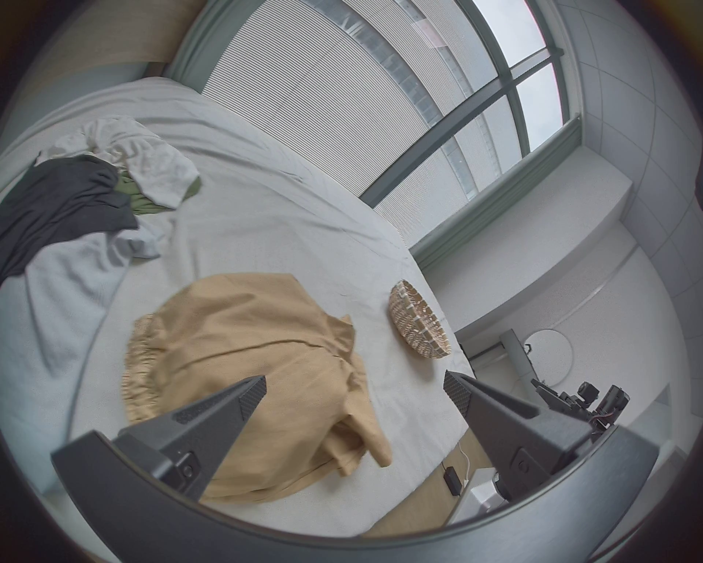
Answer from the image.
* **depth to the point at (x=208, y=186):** 32.5 centimetres
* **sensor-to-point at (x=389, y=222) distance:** 156.2 centimetres
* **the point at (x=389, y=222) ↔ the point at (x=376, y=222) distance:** 39.8 centimetres
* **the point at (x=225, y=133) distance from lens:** 49.0 centimetres
